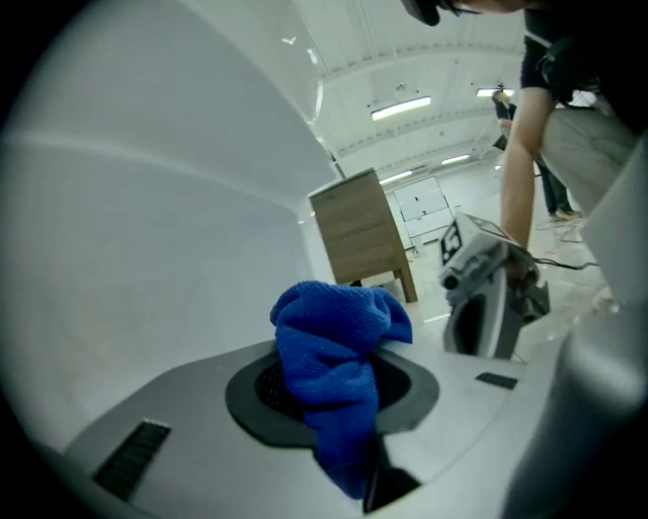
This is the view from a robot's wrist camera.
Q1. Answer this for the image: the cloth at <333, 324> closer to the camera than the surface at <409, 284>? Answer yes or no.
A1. Yes.

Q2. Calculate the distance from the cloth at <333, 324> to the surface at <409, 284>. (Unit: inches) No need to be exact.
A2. About 31 inches apart.

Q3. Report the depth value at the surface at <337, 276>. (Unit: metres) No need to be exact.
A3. I'd say 0.85 metres.

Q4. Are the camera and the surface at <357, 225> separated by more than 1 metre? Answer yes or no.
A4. No.

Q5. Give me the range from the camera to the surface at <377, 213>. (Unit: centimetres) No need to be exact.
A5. 76 centimetres.

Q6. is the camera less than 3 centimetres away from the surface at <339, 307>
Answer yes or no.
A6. No.

